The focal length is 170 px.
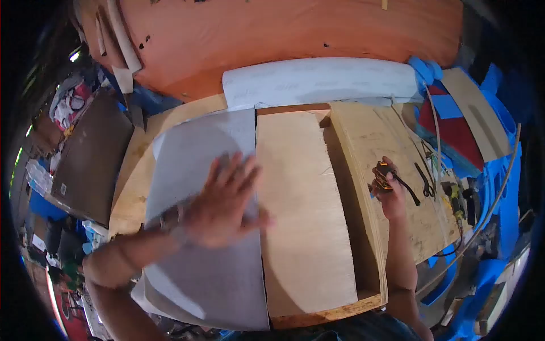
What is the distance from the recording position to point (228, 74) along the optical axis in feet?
2.69

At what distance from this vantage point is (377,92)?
0.86m

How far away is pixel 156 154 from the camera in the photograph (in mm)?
323

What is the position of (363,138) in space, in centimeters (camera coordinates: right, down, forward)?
(45.2, -15.8, 80.9)

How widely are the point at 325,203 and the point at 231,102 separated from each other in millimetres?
832

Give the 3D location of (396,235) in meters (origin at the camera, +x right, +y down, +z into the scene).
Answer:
(0.280, 0.152, 0.311)

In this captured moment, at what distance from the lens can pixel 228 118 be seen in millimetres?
338

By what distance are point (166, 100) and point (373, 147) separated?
137.4cm

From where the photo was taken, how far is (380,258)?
0.656ft

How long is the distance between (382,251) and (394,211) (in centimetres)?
15.1

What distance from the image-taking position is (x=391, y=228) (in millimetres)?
329

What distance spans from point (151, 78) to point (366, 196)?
4.420 feet

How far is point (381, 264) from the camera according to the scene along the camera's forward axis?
19.6 centimetres

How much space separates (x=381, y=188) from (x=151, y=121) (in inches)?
57.95

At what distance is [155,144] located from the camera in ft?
1.14

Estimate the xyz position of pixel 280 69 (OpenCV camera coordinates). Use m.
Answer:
(0.029, -0.519, 0.803)

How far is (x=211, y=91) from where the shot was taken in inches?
40.61
